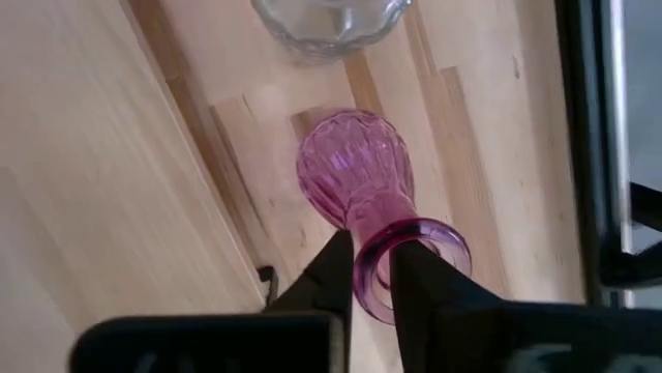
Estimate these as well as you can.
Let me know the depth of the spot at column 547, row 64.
22.5 cm
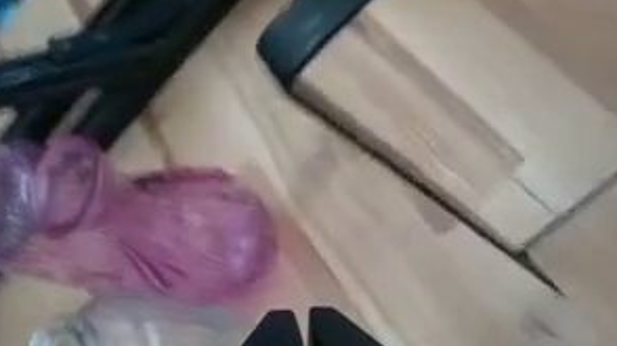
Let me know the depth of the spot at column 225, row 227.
28.1 cm
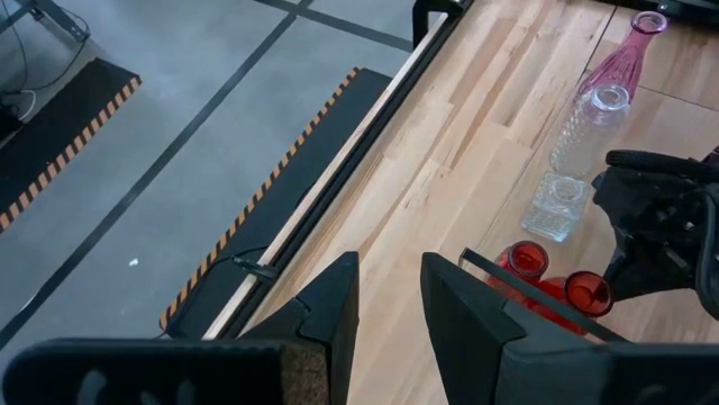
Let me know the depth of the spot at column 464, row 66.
66.3 cm
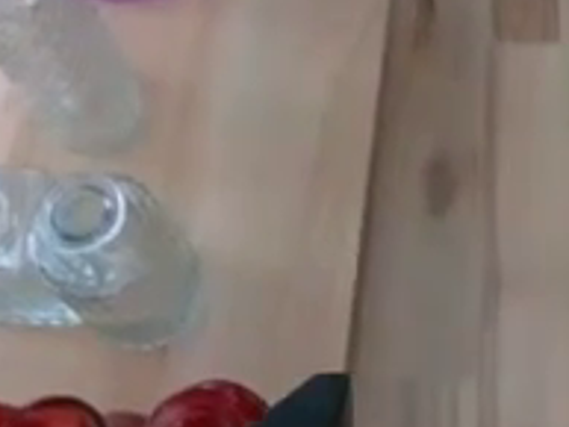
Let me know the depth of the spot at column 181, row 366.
46.6 cm
